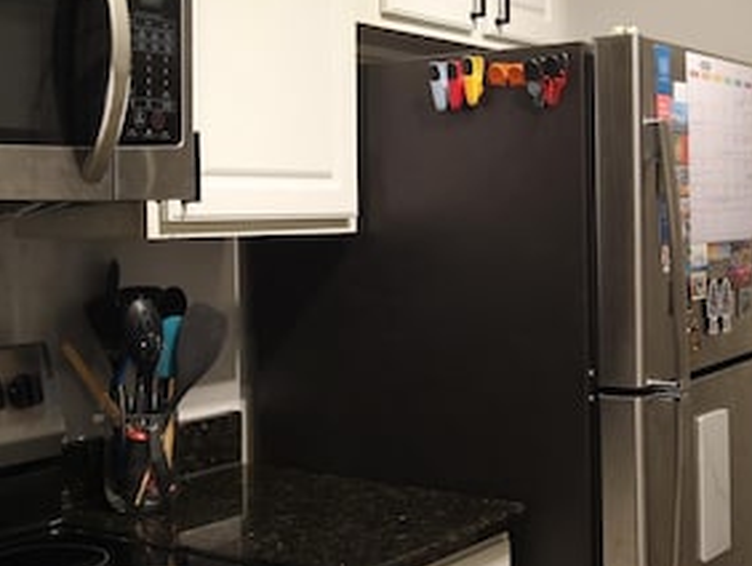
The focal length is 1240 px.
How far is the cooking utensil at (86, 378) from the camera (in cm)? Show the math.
Opposite edges: (64, 341), (118, 422)
Physical span ≈ 16.1 cm
Span in pixels = sqrt((118 - 64)^2 + (422 - 341)^2) = 97 px
Depth = focal length * physical span / span in pixels = 1240 * 16.1 / 97 = 205.8 cm
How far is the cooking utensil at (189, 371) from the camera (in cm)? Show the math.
Opposite edges: (216, 307), (166, 457)
Physical span ≈ 26.3 cm
Span in pixels = sqrt((216 - 166)^2 + (457 - 307)^2) = 158 px
Depth = focal length * physical span / span in pixels = 1240 * 26.3 / 158 = 206.4 cm
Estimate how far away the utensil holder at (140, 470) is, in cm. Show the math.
Opposite edges: (138, 417), (138, 511)
Physical span ≈ 15.3 cm
Span in pixels = 511 - 417 = 94 px
Depth = focal length * physical span / span in pixels = 1240 * 15.3 / 94 = 201.8 cm
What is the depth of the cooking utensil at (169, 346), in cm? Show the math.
Opposite edges: (171, 286), (171, 406)
Physical span ≈ 19.8 cm
Span in pixels = 406 - 286 = 120 px
Depth = focal length * physical span / span in pixels = 1240 * 19.8 / 120 = 204.6 cm
